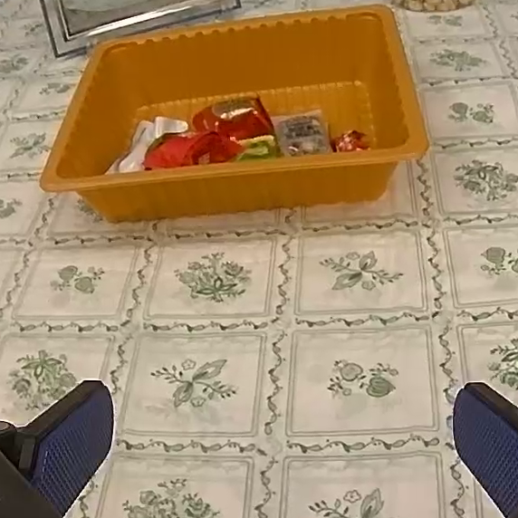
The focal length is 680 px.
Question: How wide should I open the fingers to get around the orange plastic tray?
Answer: Approximately 0.270 m

